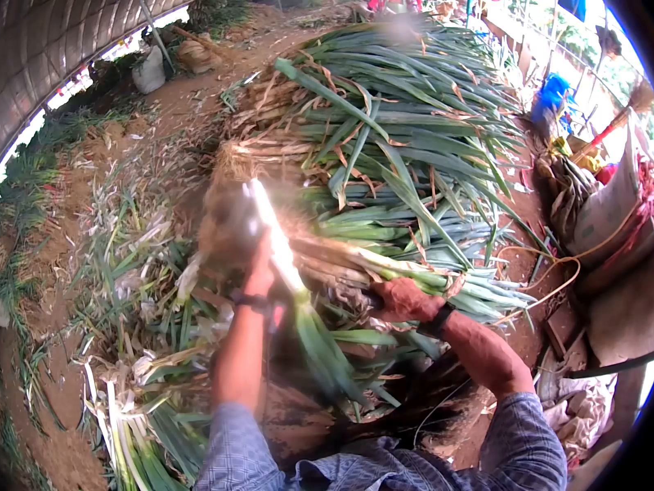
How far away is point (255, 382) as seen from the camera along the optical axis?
0.359 m

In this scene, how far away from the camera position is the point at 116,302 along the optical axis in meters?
0.886

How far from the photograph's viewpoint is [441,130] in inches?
20.29

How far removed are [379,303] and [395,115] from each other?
45.6cm

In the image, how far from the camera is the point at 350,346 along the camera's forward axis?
0.573 metres

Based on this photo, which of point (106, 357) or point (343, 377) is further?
point (106, 357)

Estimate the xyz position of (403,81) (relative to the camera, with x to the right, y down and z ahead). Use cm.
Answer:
(21.4, -41.9, 53.0)

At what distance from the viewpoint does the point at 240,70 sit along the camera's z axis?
201.2cm

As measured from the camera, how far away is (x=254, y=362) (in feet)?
1.218

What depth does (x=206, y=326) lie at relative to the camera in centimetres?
79.8

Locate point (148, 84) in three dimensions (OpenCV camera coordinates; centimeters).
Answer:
(-213.8, -199.2, 201.4)

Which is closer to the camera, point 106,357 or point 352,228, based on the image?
point 352,228

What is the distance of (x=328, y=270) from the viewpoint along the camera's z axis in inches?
23.23

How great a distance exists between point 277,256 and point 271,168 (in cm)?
38.0

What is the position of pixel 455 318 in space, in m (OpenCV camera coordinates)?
(0.224, 0.126, 0.380)

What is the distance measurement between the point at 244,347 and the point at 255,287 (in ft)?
0.389

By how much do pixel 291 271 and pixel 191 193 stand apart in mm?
983

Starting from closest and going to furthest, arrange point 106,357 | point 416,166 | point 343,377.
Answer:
point 343,377 < point 416,166 < point 106,357

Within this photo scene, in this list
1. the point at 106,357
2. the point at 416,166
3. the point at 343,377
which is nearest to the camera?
the point at 343,377

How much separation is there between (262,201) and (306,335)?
30.5 centimetres

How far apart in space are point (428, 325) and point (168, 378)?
0.847 metres

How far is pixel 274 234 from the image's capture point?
0.525m

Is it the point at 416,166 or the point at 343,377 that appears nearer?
the point at 343,377
